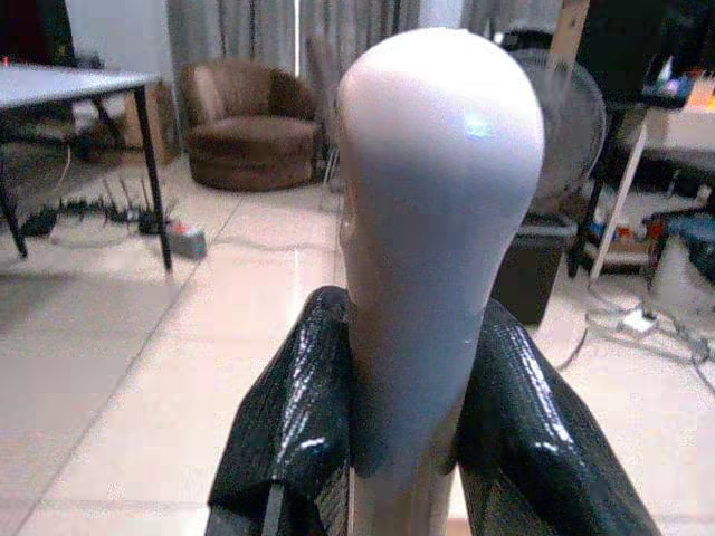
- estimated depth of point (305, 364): 0.062m.
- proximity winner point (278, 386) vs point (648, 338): Point (278, 386).
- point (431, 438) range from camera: 0.069m.
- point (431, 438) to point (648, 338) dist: 1.502m.
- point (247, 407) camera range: 0.061m.
